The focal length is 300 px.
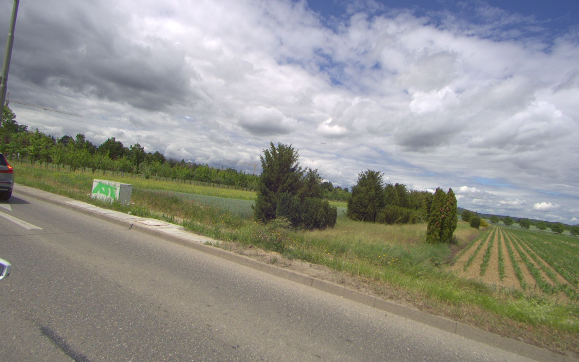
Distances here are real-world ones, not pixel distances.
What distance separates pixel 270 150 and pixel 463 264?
12580 mm

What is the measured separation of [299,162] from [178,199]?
27.9 feet

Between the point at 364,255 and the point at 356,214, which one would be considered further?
the point at 356,214

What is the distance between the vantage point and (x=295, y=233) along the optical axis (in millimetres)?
15393

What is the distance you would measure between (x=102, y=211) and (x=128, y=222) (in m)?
1.91

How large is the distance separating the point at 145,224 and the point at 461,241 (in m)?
26.7

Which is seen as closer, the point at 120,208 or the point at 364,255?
the point at 120,208

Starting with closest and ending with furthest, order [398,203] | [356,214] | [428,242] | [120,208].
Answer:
1. [120,208]
2. [428,242]
3. [356,214]
4. [398,203]

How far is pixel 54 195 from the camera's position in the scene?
1102 cm

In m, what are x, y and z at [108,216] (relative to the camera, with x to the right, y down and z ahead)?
(-4.92, 0.71, 8.03)

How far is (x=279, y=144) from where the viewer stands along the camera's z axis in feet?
63.6

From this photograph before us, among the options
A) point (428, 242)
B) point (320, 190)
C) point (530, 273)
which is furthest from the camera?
point (320, 190)

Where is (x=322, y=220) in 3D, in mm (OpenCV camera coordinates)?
(2030, 1919, 18801)

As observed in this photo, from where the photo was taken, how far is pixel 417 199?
4872 centimetres

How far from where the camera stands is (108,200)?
10199mm

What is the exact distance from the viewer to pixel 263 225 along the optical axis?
61.5ft

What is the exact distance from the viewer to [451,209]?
2018 cm

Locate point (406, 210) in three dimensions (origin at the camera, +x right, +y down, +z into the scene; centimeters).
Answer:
(1499, 269, 3859)

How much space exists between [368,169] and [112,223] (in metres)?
28.7

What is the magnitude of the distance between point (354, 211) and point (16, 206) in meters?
25.8

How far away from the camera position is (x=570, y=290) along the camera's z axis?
11918 mm

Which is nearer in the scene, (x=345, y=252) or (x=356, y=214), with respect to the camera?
(x=345, y=252)

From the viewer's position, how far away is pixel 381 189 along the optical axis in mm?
32703
